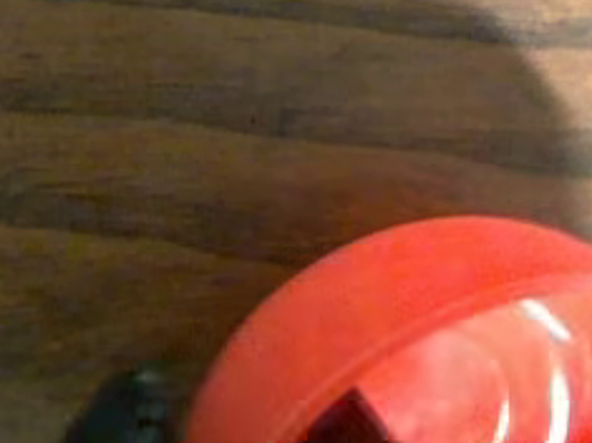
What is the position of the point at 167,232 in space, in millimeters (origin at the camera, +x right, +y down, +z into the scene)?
(-16, 1, 99)

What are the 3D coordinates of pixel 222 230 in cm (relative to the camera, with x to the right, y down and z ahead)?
(-0.9, 0.1, 10.1)

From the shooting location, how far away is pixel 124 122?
3.74 inches

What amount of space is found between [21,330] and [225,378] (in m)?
0.03

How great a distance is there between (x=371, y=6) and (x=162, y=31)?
0.03m

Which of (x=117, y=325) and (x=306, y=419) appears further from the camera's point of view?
(x=117, y=325)

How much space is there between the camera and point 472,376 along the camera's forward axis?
109 mm

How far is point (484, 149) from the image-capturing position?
110 millimetres

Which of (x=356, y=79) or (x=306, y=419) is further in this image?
(x=356, y=79)

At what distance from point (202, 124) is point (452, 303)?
3.6 centimetres

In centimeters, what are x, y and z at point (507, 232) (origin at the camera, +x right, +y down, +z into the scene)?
(2.5, 0.1, 10.0)

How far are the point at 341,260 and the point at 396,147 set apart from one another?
17mm

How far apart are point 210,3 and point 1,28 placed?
24mm

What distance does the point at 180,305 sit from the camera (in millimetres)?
102

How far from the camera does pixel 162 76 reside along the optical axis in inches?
3.75

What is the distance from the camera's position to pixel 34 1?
0.09 meters

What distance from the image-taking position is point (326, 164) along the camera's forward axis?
10.4cm

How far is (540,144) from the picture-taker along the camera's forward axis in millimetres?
112

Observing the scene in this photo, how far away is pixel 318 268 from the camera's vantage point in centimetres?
10.3
